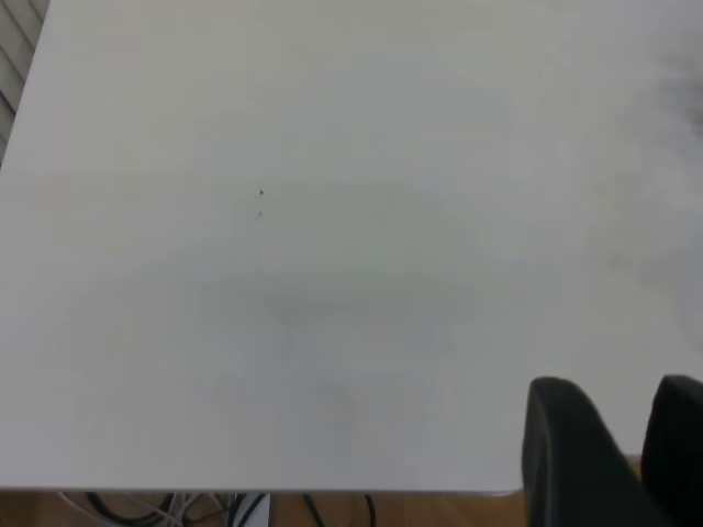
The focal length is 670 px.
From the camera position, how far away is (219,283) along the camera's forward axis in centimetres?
51.7

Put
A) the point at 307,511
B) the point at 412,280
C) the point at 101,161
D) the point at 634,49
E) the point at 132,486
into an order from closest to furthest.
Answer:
1. the point at 132,486
2. the point at 412,280
3. the point at 101,161
4. the point at 634,49
5. the point at 307,511

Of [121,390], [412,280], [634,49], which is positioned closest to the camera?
[121,390]

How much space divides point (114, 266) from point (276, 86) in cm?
21.7

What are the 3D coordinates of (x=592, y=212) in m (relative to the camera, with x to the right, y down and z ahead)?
(0.190, -0.048, 0.549)

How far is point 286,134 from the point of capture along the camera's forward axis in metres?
0.584

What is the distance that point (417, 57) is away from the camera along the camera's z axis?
0.626 meters

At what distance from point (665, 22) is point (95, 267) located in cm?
56.2

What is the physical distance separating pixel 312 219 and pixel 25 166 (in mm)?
245

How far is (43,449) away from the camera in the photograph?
0.460m

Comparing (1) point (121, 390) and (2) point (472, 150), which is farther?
(2) point (472, 150)

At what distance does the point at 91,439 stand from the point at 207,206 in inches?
7.78

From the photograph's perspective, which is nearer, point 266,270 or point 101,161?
point 266,270

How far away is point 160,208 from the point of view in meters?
0.549

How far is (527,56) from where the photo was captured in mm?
627

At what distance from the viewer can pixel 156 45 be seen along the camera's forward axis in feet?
2.069

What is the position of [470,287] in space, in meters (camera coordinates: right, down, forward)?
(0.086, 0.012, 0.517)

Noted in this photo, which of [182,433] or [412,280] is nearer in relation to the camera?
[182,433]

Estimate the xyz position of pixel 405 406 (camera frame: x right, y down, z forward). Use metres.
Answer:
(0.033, 0.095, 0.474)

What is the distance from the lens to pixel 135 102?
0.599 metres

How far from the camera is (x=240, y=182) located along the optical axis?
22.08 inches

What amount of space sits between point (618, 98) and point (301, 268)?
0.325 meters

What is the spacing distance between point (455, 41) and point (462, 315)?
0.925 feet
